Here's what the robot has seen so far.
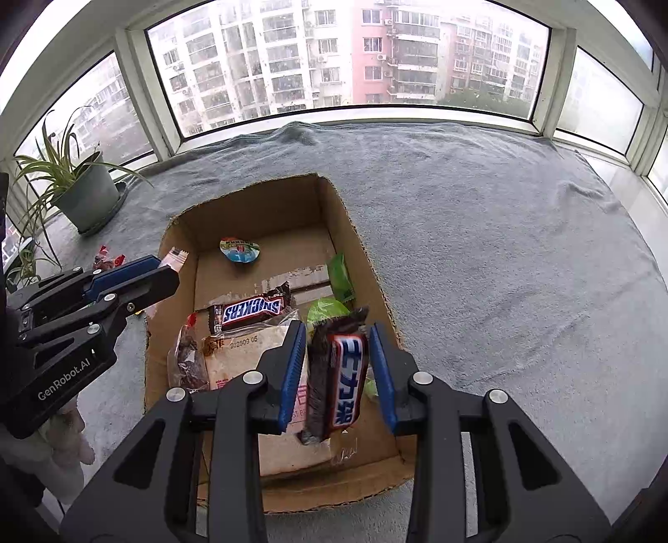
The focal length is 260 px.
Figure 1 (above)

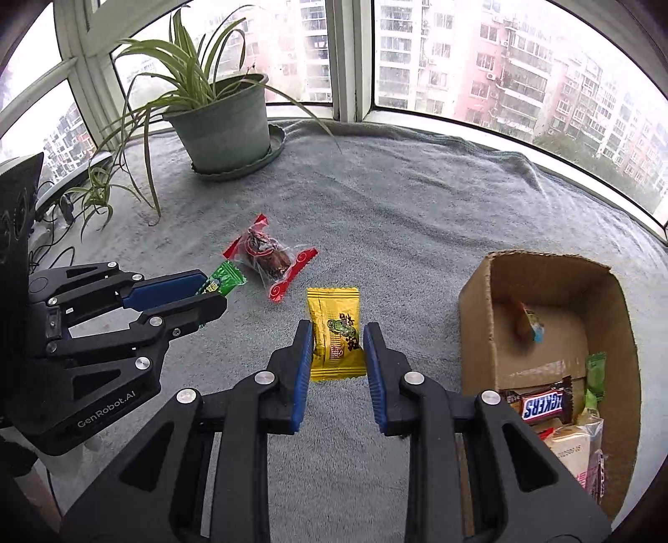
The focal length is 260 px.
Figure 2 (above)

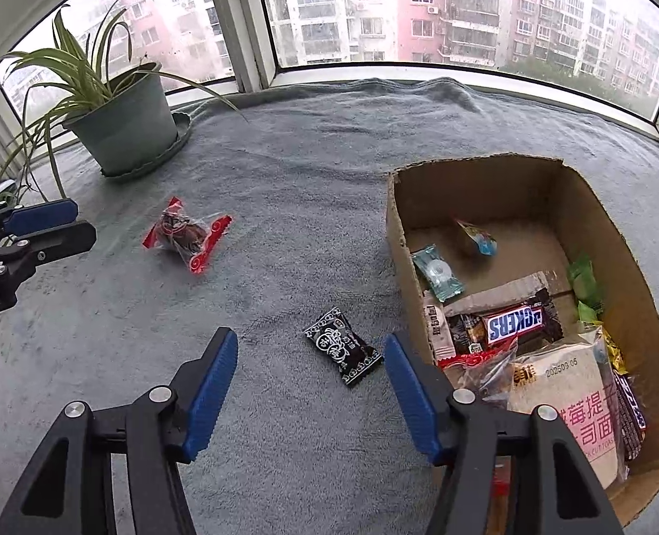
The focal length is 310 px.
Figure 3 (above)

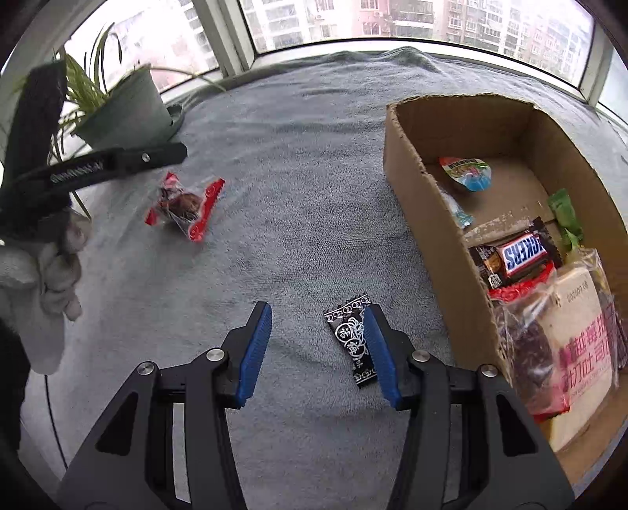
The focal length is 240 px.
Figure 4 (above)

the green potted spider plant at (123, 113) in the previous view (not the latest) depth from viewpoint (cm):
25.6
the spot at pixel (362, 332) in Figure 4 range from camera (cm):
13.1
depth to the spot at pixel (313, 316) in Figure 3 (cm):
20.8
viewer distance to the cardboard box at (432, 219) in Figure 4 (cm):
10.4
